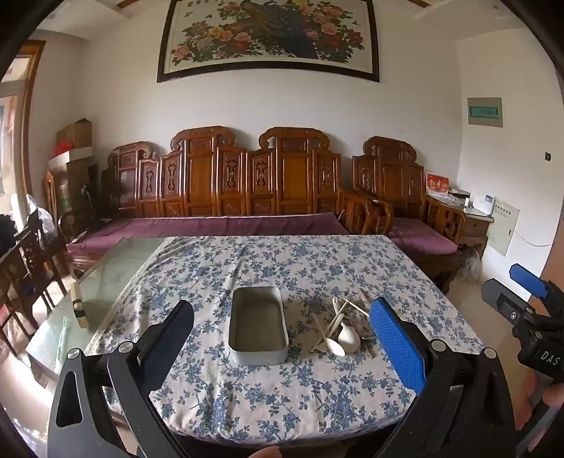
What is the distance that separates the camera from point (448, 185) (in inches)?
60.14

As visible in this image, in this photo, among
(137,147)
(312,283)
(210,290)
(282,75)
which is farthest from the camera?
(137,147)

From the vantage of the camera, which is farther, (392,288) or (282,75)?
(282,75)

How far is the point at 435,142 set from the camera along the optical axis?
1489mm

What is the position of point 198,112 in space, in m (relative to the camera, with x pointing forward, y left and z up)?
(1.375, 0.639, 0.985)

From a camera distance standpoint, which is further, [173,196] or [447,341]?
[173,196]

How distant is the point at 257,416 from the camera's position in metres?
0.287

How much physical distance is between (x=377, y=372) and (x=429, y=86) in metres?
2.266

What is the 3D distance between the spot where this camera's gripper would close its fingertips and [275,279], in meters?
0.557

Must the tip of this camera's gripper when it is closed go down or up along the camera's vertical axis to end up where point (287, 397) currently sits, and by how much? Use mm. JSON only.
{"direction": "down", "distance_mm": 261}

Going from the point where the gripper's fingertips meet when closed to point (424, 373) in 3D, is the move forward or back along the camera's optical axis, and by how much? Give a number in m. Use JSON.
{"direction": "back", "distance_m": 0.075}

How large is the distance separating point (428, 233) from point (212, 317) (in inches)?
56.74

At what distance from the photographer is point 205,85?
4.220ft

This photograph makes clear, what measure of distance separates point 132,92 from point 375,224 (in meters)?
2.209

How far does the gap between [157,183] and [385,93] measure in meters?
2.009

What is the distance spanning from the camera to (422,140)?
4.883 feet

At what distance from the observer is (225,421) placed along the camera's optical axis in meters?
0.271

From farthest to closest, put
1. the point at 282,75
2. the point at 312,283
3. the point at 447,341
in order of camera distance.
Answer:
the point at 282,75 → the point at 312,283 → the point at 447,341

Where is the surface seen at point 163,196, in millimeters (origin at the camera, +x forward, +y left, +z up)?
(1510, 936, 344)

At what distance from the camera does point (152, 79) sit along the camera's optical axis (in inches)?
46.80

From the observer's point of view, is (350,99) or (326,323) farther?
(350,99)

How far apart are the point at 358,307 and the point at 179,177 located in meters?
1.526

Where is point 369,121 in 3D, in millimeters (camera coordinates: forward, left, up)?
(1449, -699, 945)

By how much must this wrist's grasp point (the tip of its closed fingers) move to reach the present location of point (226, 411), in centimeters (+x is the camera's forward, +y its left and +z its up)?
(16.1, 9.9, -27.5)

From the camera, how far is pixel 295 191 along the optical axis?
1.558 metres

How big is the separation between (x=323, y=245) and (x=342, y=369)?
58.0cm

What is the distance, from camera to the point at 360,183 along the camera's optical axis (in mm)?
1569
